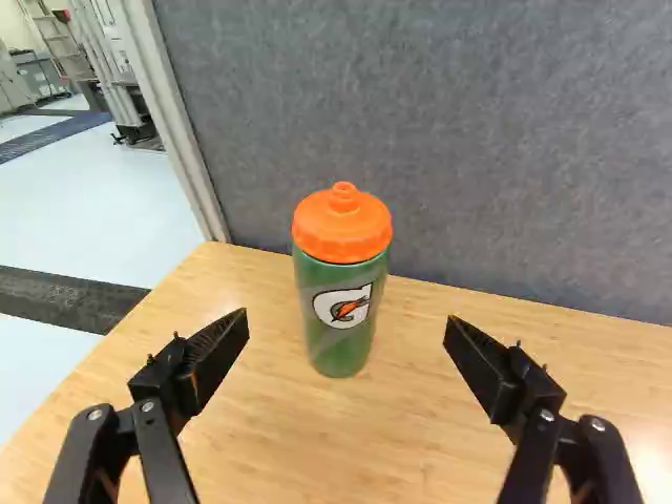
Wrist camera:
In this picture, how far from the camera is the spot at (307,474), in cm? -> Roughly 22.8cm.
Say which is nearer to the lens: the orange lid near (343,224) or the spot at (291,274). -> The orange lid near (343,224).
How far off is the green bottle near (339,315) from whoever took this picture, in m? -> Roughly 0.197m.
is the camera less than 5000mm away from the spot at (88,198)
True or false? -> True.
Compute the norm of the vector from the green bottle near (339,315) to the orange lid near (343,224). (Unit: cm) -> Roughly 7.6cm.
